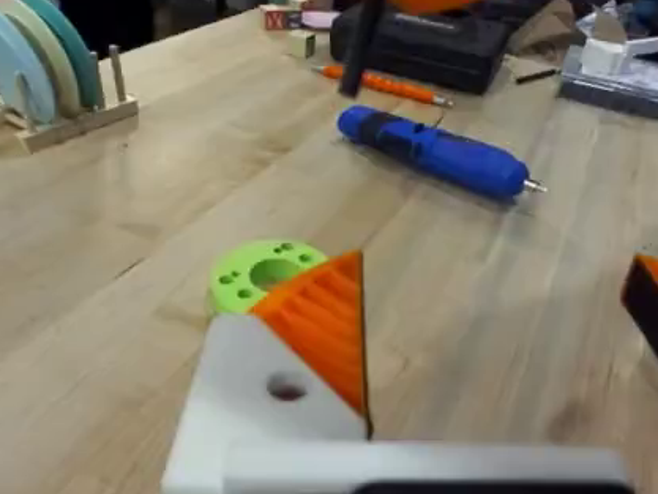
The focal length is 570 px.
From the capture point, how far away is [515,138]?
2.185 feet

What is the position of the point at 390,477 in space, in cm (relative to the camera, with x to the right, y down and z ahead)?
(1.1, 3.9, 9.8)

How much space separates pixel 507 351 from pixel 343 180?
0.241 metres

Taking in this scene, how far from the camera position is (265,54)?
2.697 feet

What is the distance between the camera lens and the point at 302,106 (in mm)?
685

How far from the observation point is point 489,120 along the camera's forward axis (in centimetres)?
70.3

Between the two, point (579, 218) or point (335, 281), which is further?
point (579, 218)

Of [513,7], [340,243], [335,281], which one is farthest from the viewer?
[513,7]

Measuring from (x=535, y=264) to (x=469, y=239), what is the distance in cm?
5.9

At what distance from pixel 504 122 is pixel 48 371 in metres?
0.568

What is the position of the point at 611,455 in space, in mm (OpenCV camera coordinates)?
(51, 38, 101)

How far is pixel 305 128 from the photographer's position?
638 mm

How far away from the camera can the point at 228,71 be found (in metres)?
0.753

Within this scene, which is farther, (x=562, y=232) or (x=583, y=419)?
(x=562, y=232)

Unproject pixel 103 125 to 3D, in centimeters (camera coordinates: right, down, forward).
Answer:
(-23.0, -12.5, 60.4)

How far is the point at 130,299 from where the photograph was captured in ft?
1.322

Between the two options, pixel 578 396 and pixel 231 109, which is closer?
pixel 578 396

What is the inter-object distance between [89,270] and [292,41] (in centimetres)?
52.5

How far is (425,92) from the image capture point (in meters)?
0.725

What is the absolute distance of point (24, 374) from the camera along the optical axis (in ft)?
1.139

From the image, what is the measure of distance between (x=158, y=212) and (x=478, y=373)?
0.289m

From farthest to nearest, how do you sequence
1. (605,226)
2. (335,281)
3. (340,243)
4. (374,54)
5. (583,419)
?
1. (374,54)
2. (605,226)
3. (340,243)
4. (583,419)
5. (335,281)

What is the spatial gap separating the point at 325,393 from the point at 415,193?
430 millimetres
